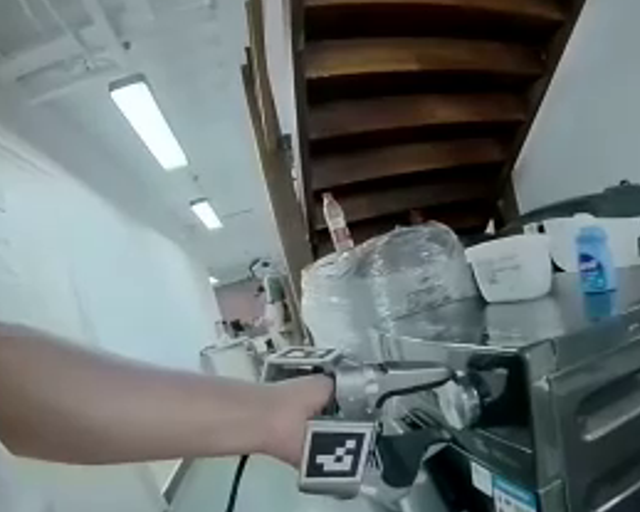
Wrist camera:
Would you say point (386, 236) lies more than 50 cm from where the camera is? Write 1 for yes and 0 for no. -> 1
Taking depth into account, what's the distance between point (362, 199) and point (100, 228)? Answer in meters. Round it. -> 1.89 m
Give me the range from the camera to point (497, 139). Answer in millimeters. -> 2059 mm
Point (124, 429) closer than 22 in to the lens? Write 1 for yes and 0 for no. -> 1
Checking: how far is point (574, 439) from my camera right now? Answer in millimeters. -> 252 mm
